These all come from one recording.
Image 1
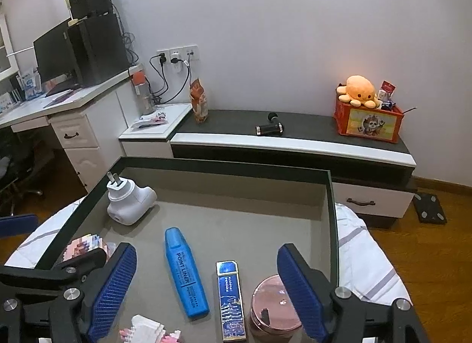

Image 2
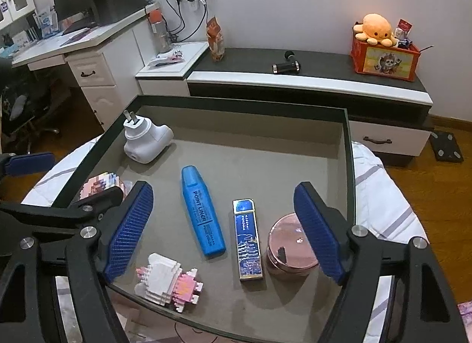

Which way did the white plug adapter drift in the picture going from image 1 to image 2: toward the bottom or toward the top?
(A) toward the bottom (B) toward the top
(B)
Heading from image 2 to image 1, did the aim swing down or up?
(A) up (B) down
(A)
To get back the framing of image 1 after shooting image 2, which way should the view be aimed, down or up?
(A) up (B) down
(A)
